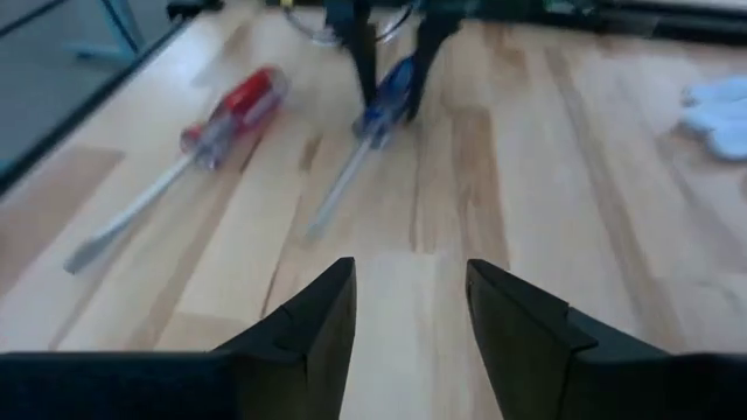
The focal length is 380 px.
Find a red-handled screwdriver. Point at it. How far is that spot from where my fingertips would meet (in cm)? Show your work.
Where the fingertips would meet: at (414, 276), depth ≈ 10.9 cm
Red-handled screwdriver: at (248, 106), depth ≈ 27.9 cm
Forward = object depth - fingertip depth = 27.9 - 10.9 = 17.0 cm
Right of the fingertips ≈ -10.7 cm
Down from the fingertips ≈ -9.6 cm
Total distance = √(forward² + right² + down²) = √(17.0² + (-10.7)² + (-9.6)²) = 22.3 cm
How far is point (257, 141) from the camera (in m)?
0.29
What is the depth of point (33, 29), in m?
2.07
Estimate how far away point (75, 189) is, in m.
0.24
